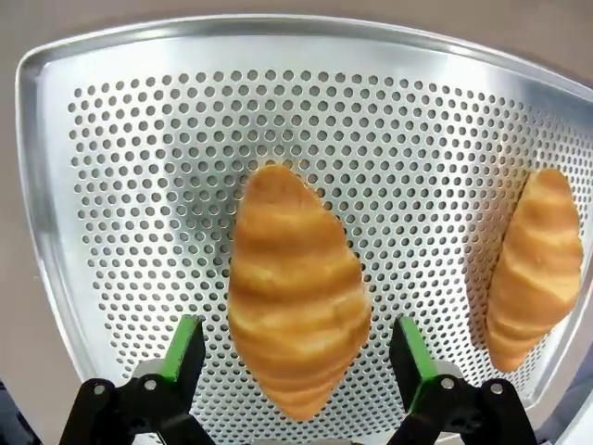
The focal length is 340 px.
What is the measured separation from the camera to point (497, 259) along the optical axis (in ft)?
0.629

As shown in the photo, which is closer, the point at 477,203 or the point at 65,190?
the point at 65,190

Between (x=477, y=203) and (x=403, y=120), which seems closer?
(x=403, y=120)

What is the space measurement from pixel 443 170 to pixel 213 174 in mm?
119

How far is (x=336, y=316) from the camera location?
0.451ft

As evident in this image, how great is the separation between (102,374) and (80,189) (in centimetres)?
12.5

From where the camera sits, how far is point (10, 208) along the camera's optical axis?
0.469ft

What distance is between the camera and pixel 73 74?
12.7 cm

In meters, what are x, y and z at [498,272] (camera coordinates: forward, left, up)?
(0.180, -0.124, -0.026)

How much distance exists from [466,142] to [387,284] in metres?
0.092

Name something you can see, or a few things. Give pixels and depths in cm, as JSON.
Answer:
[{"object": "perforated tray", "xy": [139, 185], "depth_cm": 15.1}]

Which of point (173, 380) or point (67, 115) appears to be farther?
point (67, 115)

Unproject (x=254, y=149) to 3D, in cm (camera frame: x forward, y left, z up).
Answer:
(15.2, 2.0, 3.7)

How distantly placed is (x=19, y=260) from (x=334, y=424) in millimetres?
245

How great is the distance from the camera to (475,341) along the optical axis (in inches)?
8.45

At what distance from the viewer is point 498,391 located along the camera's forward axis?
0.077 m

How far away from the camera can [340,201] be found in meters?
0.166

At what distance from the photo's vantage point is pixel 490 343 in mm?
195
